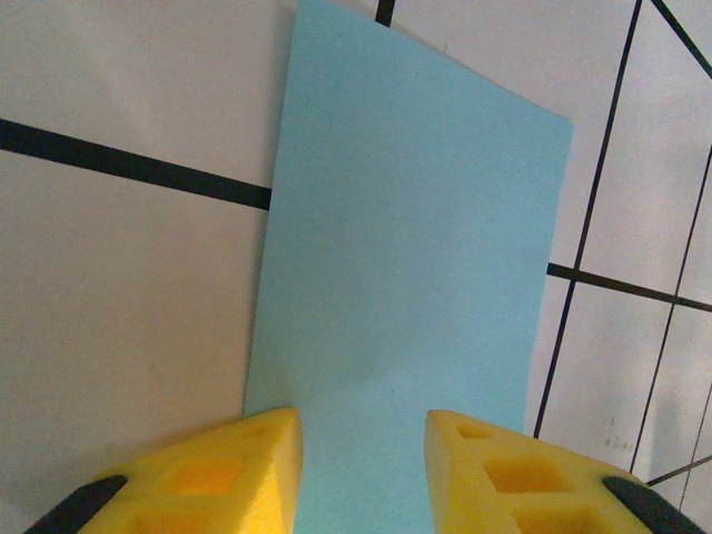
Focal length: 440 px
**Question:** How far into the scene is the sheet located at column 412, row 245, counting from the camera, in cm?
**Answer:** 10.5cm

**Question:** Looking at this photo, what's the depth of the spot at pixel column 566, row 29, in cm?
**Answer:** 12.6cm

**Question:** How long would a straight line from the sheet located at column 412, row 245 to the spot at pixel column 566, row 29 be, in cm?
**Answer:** 8.2cm

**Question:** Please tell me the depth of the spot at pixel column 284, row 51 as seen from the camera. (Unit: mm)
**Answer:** 79mm

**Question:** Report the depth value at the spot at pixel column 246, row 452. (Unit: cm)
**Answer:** 7.1cm

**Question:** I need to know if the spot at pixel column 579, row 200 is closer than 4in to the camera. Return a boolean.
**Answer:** false

